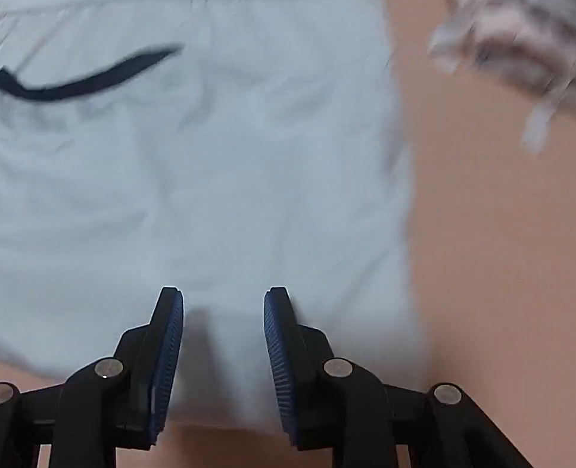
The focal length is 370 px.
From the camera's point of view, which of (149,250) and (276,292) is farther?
(149,250)

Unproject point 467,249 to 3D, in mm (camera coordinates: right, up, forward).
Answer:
(93, -10, 172)

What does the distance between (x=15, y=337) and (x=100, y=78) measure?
0.529 ft

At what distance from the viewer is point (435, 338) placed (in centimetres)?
15.9

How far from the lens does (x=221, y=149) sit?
0.582 ft

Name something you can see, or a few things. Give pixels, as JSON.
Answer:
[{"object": "folded patterned pink-white garment", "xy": [549, 27]}]

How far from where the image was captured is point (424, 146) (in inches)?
7.36

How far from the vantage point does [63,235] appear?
0.522 ft

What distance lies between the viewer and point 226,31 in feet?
0.662

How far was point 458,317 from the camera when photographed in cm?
16.3

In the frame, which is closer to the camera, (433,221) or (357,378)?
(357,378)

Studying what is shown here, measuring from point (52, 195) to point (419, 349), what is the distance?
0.201 meters

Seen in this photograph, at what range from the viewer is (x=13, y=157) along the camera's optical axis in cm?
16.9

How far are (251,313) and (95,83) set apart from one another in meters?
0.165

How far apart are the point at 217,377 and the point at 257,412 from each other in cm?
2.4

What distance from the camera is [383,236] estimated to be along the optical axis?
0.559ft

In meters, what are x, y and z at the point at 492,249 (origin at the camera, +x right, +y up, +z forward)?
(0.110, -0.011, 0.173)
